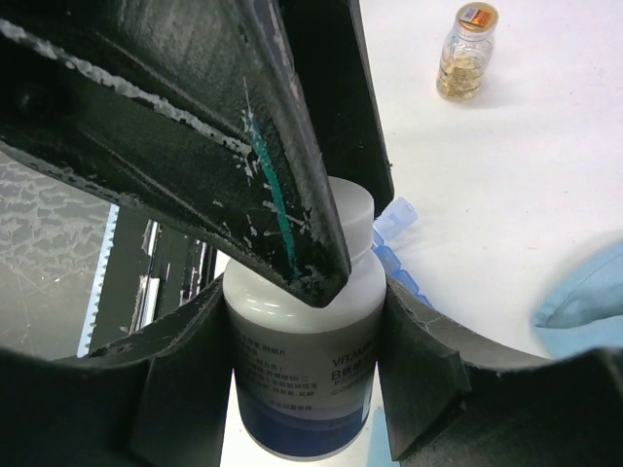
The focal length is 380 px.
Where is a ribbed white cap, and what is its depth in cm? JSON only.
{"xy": [353, 199], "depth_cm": 10.2}
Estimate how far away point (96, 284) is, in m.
0.421
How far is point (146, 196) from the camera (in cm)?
8.0
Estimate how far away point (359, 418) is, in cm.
11.6
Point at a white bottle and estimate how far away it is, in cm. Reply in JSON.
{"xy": [304, 359], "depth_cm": 9.8}
